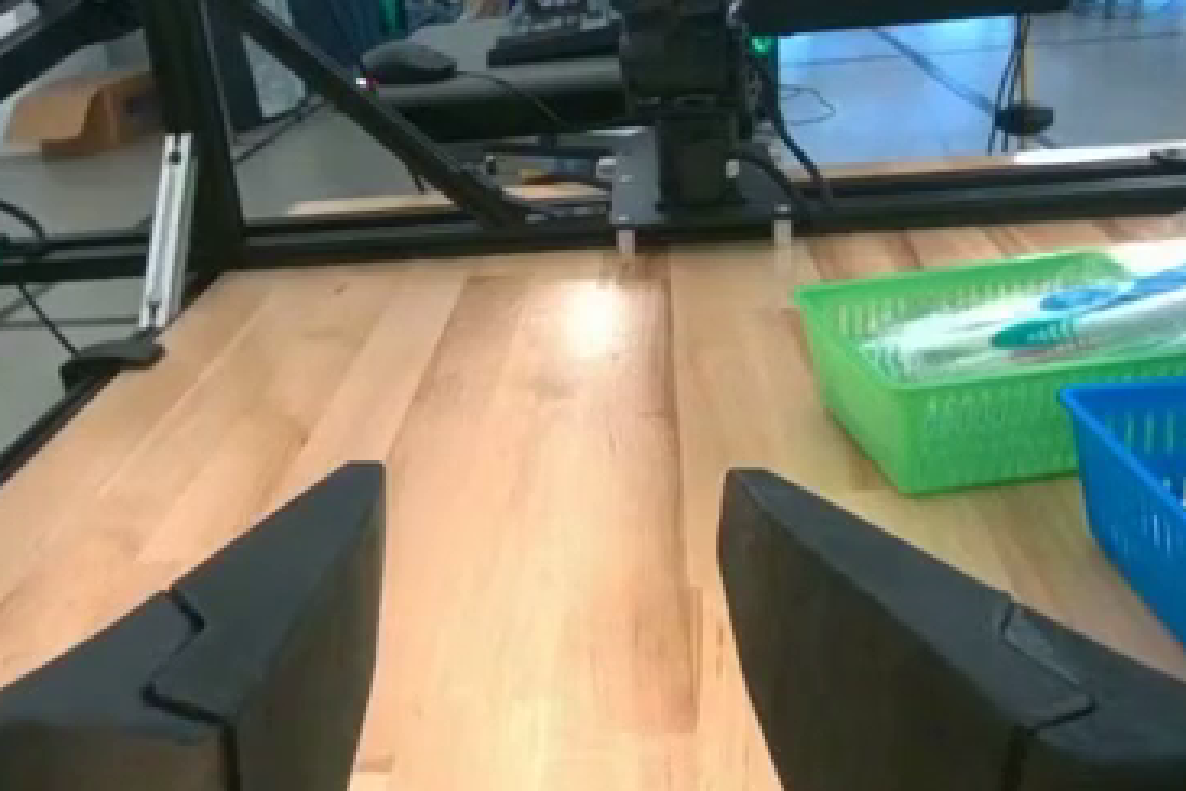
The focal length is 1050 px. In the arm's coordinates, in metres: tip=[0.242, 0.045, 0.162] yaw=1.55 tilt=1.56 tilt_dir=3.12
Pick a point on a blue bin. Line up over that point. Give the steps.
Blue bin: pixel (1177, 436)
Spot straight below the gripper: below the image
Offset right in the image ~ 0.227 m
Offset up in the image ~ 0.237 m
Image right, in the arm's axes = (cos(yaw), sin(yaw)) = (cos(1.55), sin(1.55)) = (0.021, 1.000)
Image up, in the arm's axes = (-sin(yaw), cos(yaw)) = (-1.000, 0.021)
Move = offset right * image right + offset up * image up = 0.227 * (0.021, 1.000) + 0.237 * (-1.000, 0.021) = (-0.232, 0.232) m
New position = tip + move = (0.242, 0.045) + (-0.232, 0.232) = (0.010, 0.277) m
Length of the move = sqrt((-0.232)**2 + 0.232**2) = 0.328 m
Already lined up (within 0.02 m)? 0.328 >= 0.02, so no
